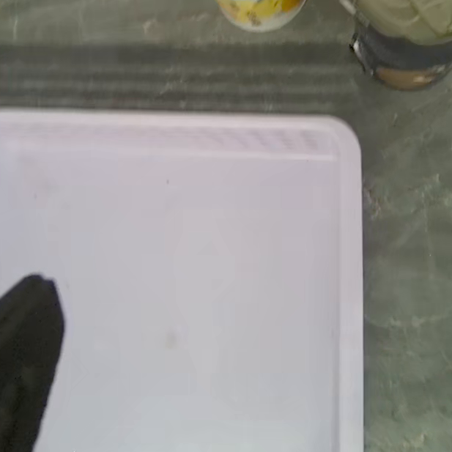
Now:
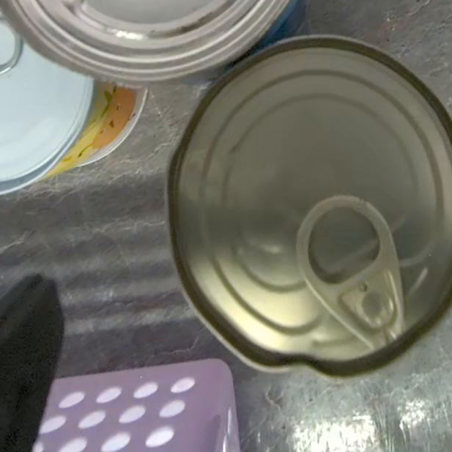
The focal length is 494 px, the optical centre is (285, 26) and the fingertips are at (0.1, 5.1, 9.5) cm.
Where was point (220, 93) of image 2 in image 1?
out of view
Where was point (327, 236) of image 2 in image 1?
out of view
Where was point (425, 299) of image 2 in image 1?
out of view
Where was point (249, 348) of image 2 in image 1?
[382, 25]
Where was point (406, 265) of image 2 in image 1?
out of view
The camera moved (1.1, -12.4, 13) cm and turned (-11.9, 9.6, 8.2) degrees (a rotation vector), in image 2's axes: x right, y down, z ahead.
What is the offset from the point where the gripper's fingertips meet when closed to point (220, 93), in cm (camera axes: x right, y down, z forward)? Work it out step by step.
In image 1: out of view, so can't triangulate
Estimated depth ≈ 11.6 cm
Right of the camera = (x - centre x) · depth / focal length = (220 - 285) · 11.6 / 494 = -1.5 cm
Down from the camera = (y - centre y) · depth / focal length = (93 - 26) · 11.6 / 494 = 1.6 cm
From the fingertips = (right, down, depth) - fingertips = (-1.5, 1.6, 11.6) - (0.1, 5.1, 9.5) = (-1.6, -3.5, 2.1) cm
Between the fingers? no
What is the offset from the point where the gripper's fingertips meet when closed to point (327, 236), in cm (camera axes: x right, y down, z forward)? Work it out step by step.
In image 1: out of view, so can't triangulate
Estimated depth ≈ 11.6 cm
Right of the camera ≈ 1.0 cm
Down from the camera ≈ 4.6 cm
From the fingertips = (right, down, depth) - fingertips = (1.0, 4.6, 11.6) - (0.1, 5.1, 9.5) = (0.9, -0.5, 2.1) cm
Between the fingers? no
